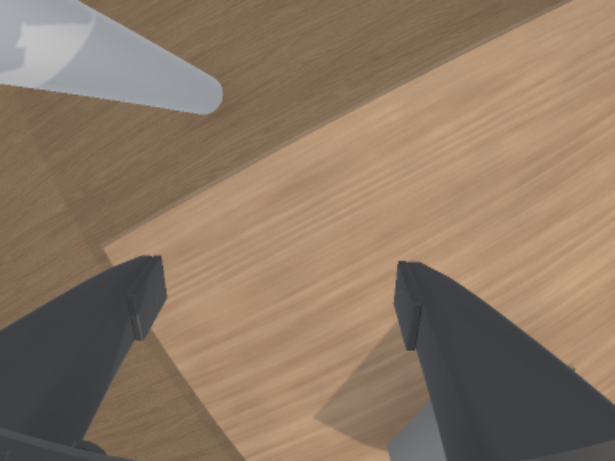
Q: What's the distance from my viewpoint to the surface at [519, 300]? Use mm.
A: 197 millimeters
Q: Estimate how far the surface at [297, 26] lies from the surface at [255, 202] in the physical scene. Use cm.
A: 86.6 centimeters
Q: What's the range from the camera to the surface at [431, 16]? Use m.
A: 0.925 meters
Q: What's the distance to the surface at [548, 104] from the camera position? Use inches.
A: 7.0 inches
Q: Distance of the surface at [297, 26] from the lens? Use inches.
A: 36.7 inches
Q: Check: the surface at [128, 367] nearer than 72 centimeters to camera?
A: No
